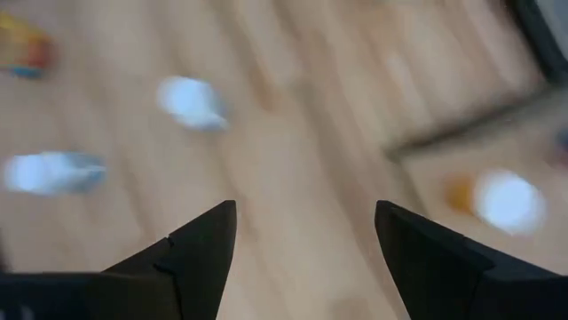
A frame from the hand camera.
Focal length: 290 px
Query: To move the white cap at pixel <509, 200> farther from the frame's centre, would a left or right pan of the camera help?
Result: left
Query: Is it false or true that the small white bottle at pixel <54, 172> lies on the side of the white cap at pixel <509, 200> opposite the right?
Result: true
